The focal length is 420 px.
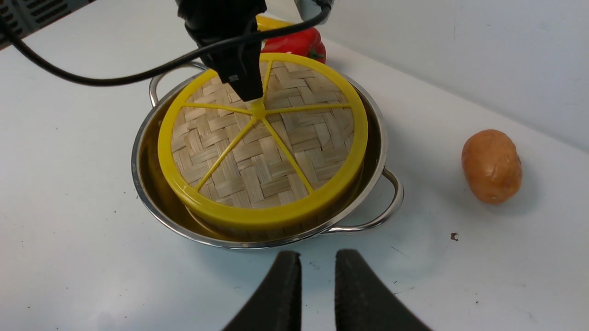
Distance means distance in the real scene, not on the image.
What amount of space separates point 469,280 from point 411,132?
214mm

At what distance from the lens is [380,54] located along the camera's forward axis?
658 mm

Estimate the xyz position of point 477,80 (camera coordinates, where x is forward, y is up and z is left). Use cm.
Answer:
(57.2, 12.6, -23.7)

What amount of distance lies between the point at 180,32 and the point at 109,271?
17.94 inches

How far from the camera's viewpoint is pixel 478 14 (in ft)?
1.673

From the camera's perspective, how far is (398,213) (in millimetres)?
486

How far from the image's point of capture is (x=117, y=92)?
2.137 feet

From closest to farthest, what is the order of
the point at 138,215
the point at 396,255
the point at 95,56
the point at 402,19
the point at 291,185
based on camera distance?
the point at 291,185 → the point at 396,255 → the point at 138,215 → the point at 402,19 → the point at 95,56

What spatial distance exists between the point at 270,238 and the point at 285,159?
0.082 m

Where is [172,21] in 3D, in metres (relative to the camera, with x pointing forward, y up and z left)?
(0.768, 0.278, 0.239)

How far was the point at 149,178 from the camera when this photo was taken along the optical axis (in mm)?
454

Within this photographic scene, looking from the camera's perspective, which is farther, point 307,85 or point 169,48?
point 169,48

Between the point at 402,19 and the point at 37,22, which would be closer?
the point at 402,19

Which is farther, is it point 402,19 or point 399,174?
point 402,19

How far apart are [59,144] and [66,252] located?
0.184 metres

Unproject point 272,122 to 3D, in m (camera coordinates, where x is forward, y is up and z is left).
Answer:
(0.449, 0.054, 0.034)

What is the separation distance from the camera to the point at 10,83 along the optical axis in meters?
0.681

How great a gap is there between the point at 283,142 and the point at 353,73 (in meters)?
0.264

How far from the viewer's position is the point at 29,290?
453 mm

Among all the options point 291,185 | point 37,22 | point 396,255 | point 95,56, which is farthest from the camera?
point 37,22

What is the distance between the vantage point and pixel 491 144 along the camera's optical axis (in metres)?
0.465

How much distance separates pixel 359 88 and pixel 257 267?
9.53 inches

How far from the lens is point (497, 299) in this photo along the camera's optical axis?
418 millimetres
